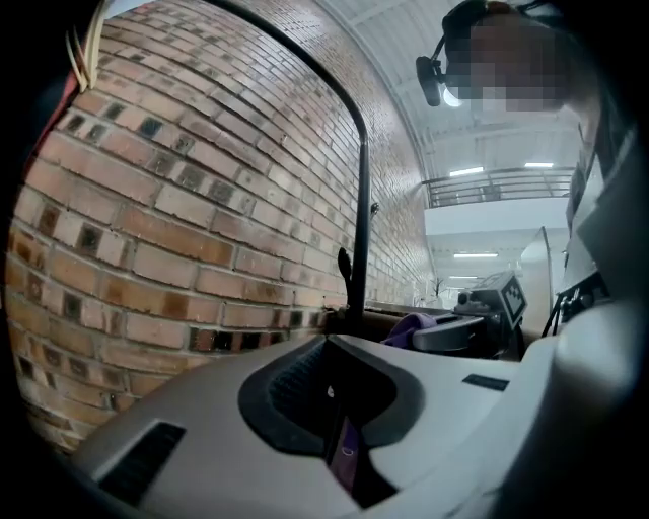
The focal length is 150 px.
- depth to point (355, 151): 72 centimetres
- depth to point (290, 183): 41 centimetres
- depth to point (364, 242): 24 centimetres
- depth to point (437, 232): 284 centimetres
- depth to point (430, 200): 326 centimetres
- depth to point (289, 118): 40 centimetres
- depth at point (289, 168): 41 centimetres
